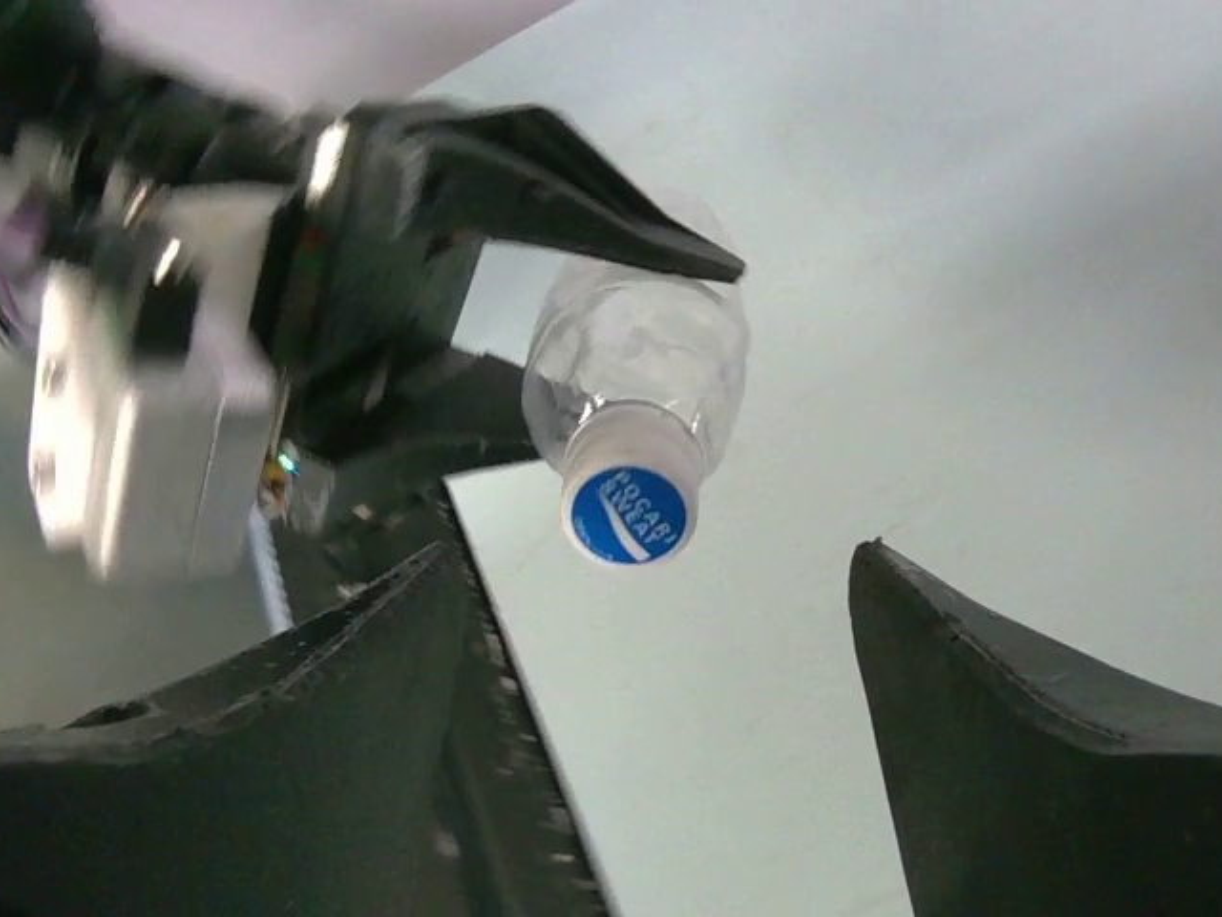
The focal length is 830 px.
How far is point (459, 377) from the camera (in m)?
0.263
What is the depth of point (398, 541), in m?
0.514
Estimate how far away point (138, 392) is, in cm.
12.6
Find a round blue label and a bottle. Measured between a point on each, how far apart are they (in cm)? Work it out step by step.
Round blue label: at (631, 516), depth ≈ 17.4 cm
Bottle: at (636, 354), depth ≈ 20.4 cm
Gap across the image ≈ 3.8 cm
Depth gap = 20.4 - 17.4 = 3.0 cm
Distance = √(gap across the image² + depth gap²) = √(3.8² + 3.0²) = 4.8 cm
